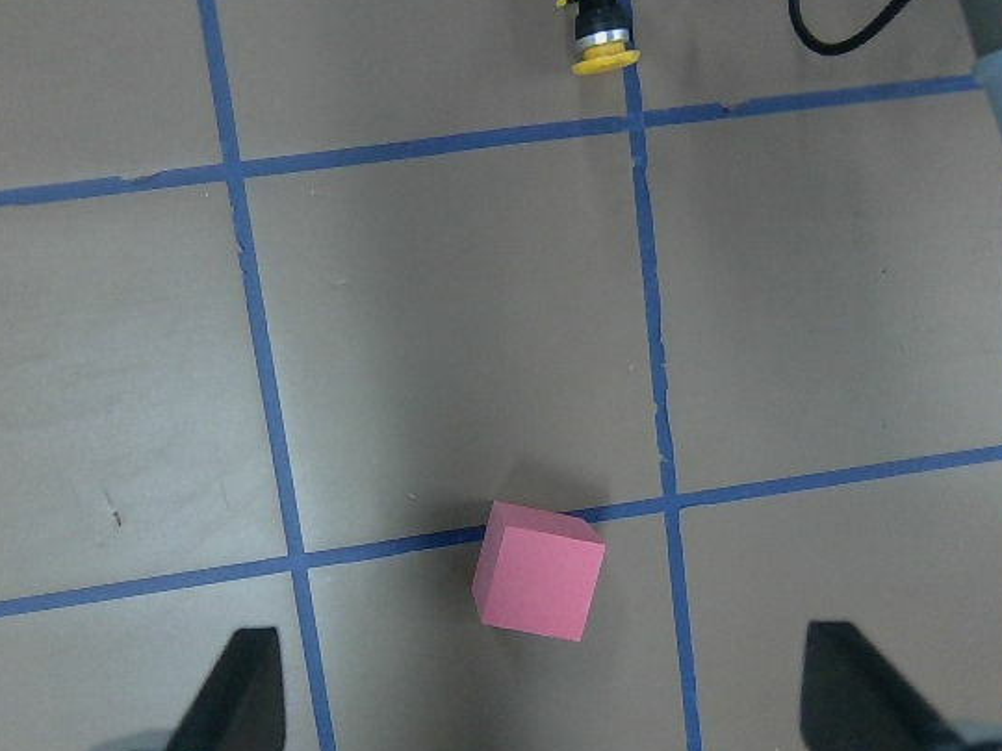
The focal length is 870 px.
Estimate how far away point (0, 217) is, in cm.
48.6
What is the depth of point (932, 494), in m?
0.569
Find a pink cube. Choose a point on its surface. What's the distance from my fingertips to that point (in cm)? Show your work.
Where the fingertips would meet: pixel (539, 641), depth ≈ 15.9 cm
Pink cube: pixel (540, 555), depth ≈ 48.4 cm
Ahead = object depth - fingertip depth = 48.4 - 15.9 = 32.5 cm
Right of the fingertips ≈ 2.4 cm
Down from the fingertips ≈ 3.1 cm
Distance = √(ahead² + right² + down²) = √(32.5² + 2.4² + 3.1²) = 32.7 cm
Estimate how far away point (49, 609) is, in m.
0.521
